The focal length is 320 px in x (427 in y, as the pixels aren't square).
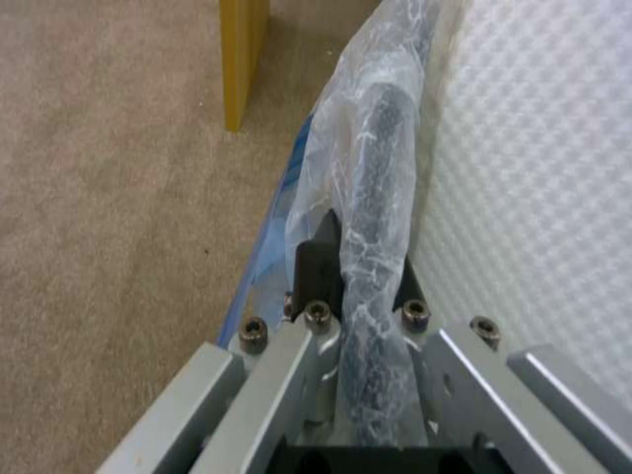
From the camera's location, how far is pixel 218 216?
46.9cm

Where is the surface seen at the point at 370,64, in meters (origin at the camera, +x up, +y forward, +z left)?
(0.050, 0.123, -0.021)

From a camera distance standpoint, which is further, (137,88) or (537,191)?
(137,88)

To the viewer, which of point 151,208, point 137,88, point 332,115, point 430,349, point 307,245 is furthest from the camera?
point 137,88

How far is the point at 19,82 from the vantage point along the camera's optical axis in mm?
553

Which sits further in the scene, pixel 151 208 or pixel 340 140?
pixel 151 208

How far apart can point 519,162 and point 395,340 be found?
95 millimetres

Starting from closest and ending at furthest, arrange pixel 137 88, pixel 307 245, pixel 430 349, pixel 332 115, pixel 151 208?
1. pixel 430 349
2. pixel 307 245
3. pixel 332 115
4. pixel 151 208
5. pixel 137 88

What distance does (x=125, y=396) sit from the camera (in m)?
0.335

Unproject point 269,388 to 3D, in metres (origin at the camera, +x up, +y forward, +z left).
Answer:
(-0.024, 0.070, 0.010)

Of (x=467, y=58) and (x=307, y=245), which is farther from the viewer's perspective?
(x=467, y=58)

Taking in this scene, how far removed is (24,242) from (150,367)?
0.221 meters

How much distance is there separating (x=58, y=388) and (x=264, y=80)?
51.2 centimetres

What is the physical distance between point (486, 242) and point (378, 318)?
0.270ft

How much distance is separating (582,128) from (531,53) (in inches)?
1.24

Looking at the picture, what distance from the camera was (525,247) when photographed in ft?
0.467

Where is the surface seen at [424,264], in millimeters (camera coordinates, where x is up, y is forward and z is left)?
(-10, 166, -56)

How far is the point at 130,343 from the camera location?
1.191 ft

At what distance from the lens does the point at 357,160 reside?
0.353ft

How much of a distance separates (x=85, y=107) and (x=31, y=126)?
76mm

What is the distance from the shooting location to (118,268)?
0.407 meters

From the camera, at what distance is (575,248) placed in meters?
0.137

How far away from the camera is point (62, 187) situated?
457 millimetres
